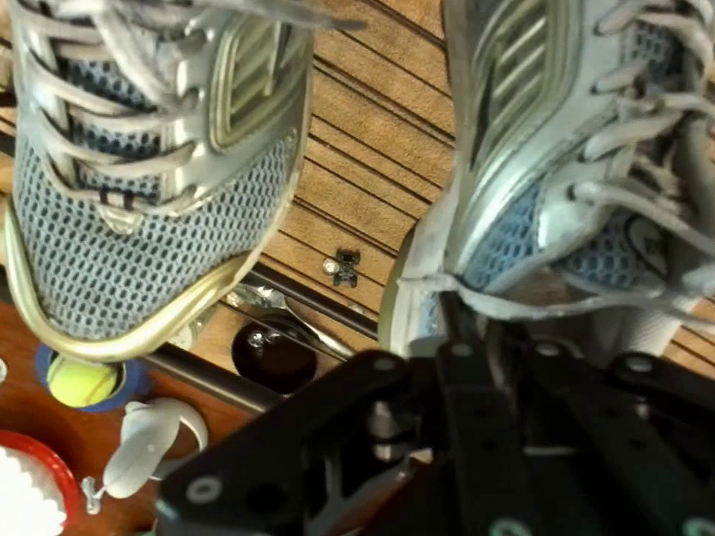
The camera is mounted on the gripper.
Of the two, the point at (46, 214) and the tennis ball at (82, 381), the one nearest the camera is the point at (46, 214).
The point at (550, 294) is at a depth of 5.6 inches.
For the point at (225, 120) versus the point at (545, 91), closer to the camera is the point at (545, 91).
The distance from the tennis ball at (82, 381) to the point at (639, 321) is 21.4 inches.
The straight-line distance between the point at (550, 294) and the point at (167, 330) is 5.7 inches.
The camera depth at the point at (167, 330) is 8.4 inches.
The estimated depth of the point at (639, 321) from the camera is 5.5 inches.
